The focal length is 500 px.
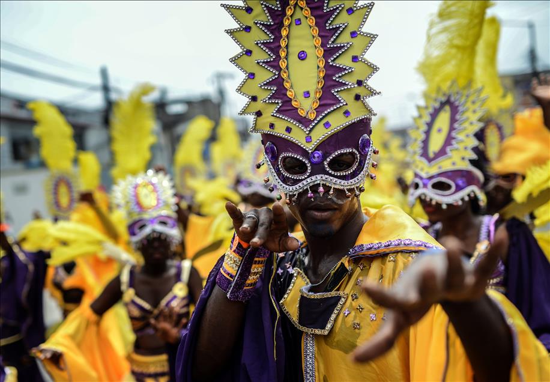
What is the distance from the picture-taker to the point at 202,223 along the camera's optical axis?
233 inches

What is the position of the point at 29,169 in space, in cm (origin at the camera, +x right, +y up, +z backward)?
(-779, 70, -1578)

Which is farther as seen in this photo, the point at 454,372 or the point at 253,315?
the point at 253,315

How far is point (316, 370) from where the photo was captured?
72.9 inches

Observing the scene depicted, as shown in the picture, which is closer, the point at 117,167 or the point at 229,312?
the point at 229,312

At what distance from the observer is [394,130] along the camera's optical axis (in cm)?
3788

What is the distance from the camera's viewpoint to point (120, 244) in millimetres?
6055

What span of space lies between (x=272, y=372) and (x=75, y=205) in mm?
6428

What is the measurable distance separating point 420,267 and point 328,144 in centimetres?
90

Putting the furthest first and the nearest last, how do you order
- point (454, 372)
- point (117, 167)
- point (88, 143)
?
point (88, 143) > point (117, 167) > point (454, 372)

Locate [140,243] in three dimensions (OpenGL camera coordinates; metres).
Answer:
(-1.15, -0.45, -4.24)

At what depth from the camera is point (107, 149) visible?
1867cm

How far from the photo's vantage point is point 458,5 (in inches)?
153

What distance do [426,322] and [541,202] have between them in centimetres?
232

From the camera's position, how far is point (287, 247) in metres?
1.72

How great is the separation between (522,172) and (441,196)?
32.3 inches

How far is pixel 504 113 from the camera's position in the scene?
534 centimetres

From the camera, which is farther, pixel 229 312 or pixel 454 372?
pixel 229 312

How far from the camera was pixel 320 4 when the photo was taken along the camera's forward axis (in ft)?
6.15

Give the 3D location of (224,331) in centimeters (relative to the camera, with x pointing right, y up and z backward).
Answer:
(-19, -53, -189)

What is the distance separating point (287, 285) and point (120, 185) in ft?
9.85

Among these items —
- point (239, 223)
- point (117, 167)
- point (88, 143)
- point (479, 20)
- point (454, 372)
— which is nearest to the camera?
point (454, 372)

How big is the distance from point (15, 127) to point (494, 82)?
1530 centimetres
